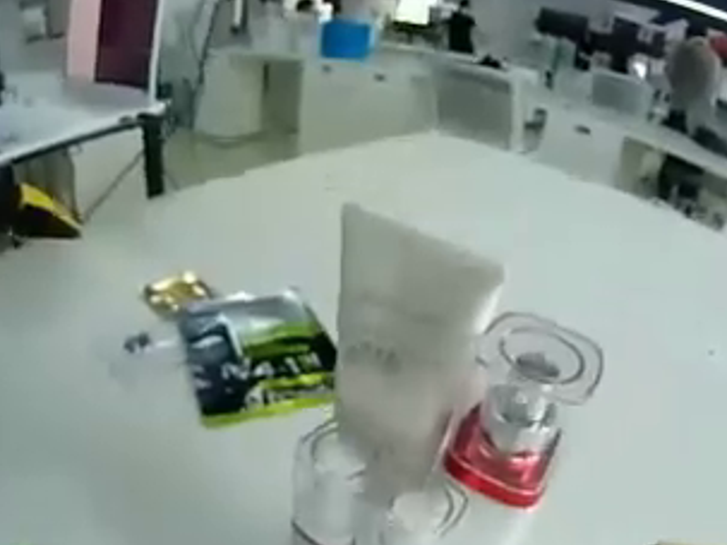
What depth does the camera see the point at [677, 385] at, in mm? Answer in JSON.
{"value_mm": 411}

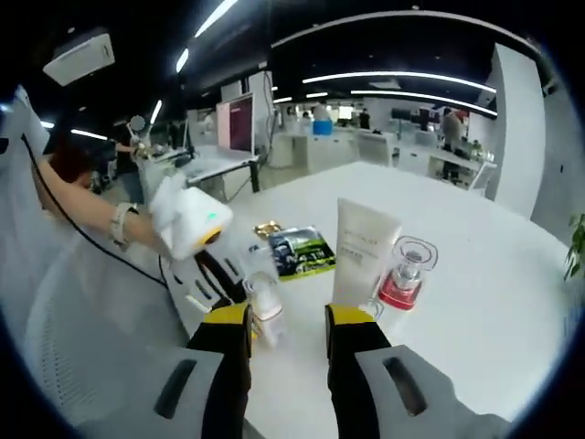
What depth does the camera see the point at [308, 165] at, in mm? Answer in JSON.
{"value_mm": 3163}

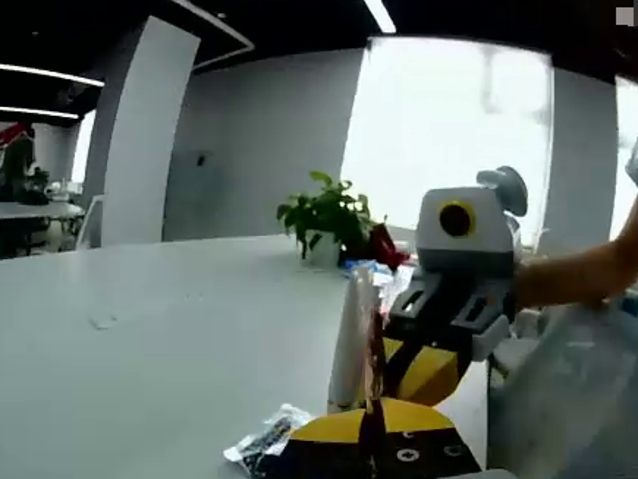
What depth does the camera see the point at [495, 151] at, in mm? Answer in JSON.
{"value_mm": 2160}

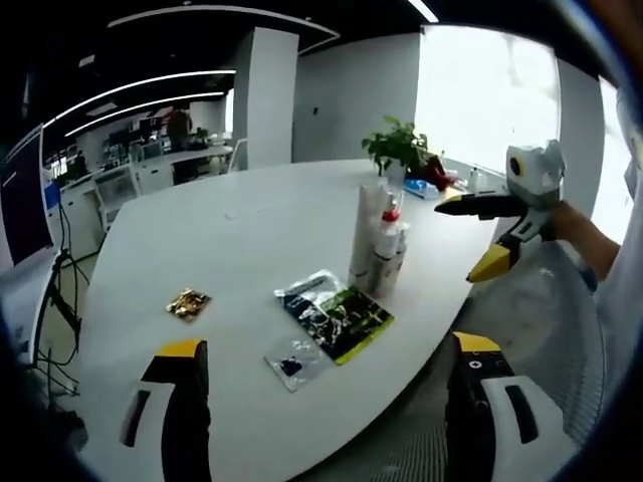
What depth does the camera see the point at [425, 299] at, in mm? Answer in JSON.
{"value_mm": 340}

